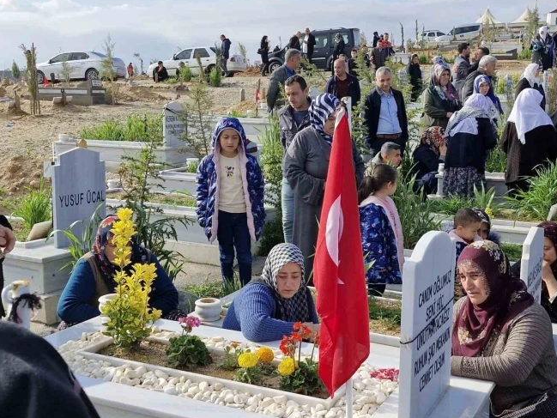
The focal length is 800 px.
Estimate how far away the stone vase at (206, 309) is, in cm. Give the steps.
Endpoints: (194, 309), (221, 309)
Real size ≈ 16.4 cm
Apparent size = 221 − 194 = 27 px
Depth = focal length × real size / apparent size = 800 × 16.4 / 27 = 485.9 cm
